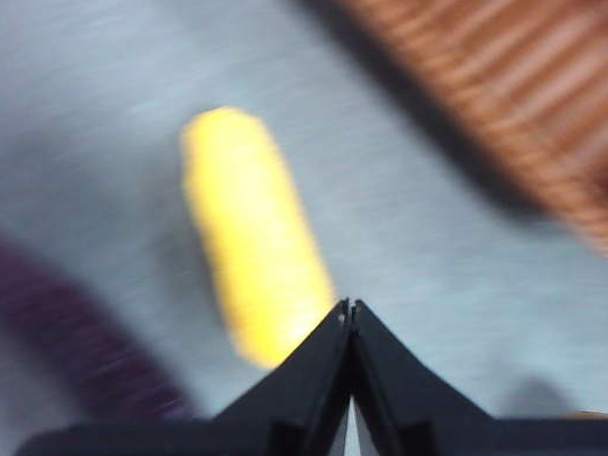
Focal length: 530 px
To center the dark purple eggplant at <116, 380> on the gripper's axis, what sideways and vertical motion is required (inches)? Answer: 4.1 in left and 3.2 in down
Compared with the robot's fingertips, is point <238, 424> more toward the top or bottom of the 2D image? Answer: bottom
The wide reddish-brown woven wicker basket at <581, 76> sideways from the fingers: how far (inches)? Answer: 6.3 in right
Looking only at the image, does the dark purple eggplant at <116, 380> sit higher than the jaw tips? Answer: no
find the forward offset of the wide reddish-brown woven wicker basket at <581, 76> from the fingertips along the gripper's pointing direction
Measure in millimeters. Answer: around 263 mm
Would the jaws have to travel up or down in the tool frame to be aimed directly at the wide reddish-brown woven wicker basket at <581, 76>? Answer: up
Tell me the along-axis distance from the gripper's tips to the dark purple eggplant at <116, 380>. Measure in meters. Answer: around 0.081 m
